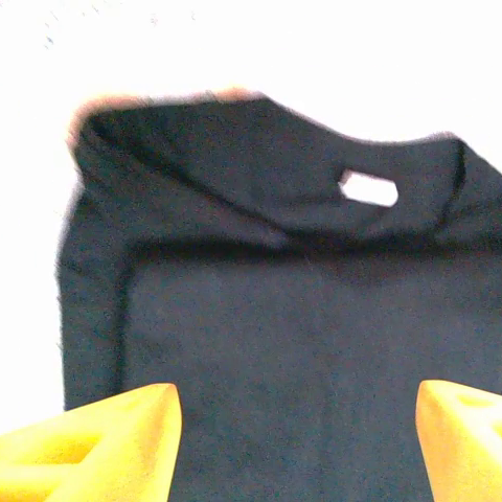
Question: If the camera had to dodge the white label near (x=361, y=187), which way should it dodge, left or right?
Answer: left

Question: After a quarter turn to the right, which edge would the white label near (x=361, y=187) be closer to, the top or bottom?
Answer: bottom

